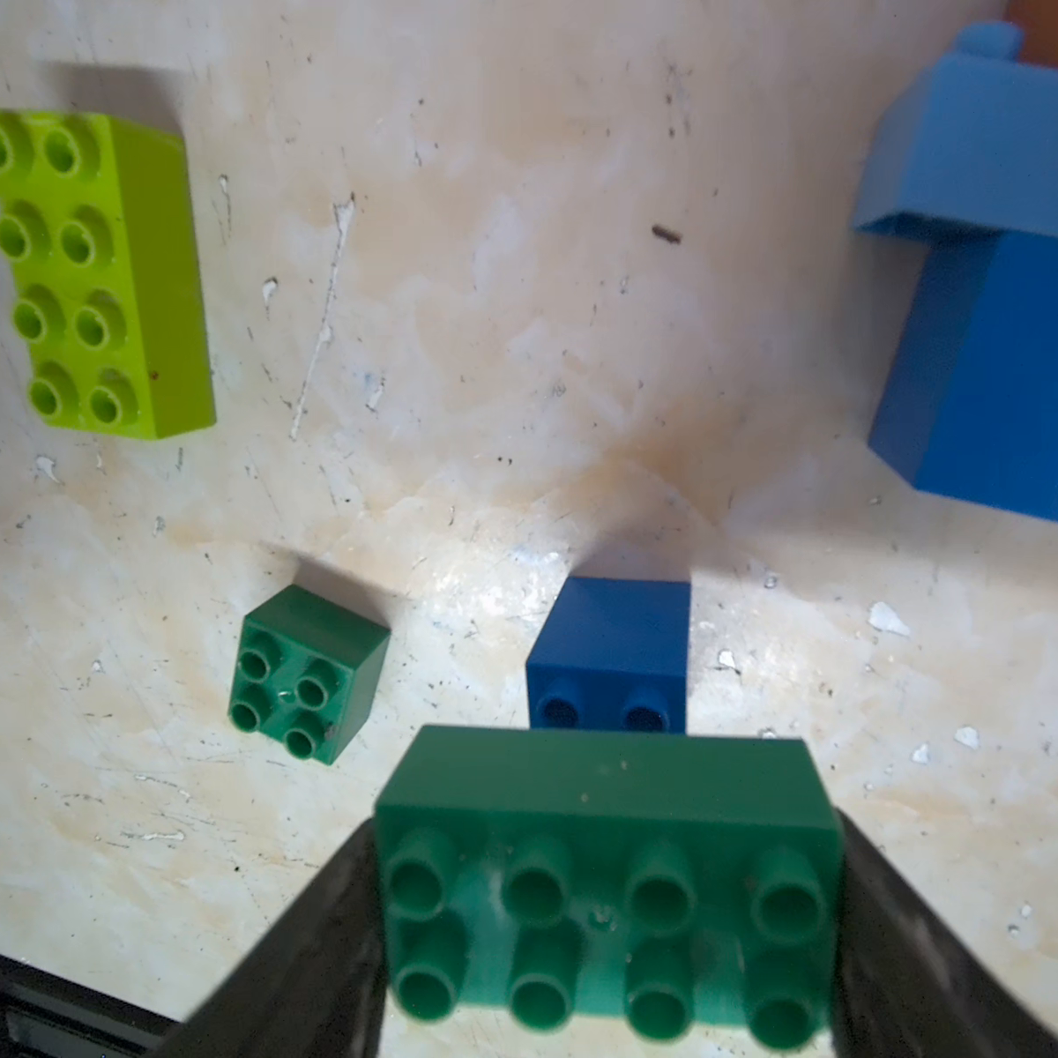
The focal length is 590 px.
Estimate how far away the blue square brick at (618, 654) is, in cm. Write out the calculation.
Real size ≈ 3.1 cm
Edge pixels: (529, 651), (687, 657)
Size in pixels = √((687 − 529)² + (657 − 651)²) = 158 px
Distance from the camera = focal length × real size ÷ size in pixels = 590 × 3.1 ÷ 158 = 11.6 cm
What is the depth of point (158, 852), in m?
0.212
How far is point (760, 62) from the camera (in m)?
0.114
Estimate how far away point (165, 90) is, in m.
0.136
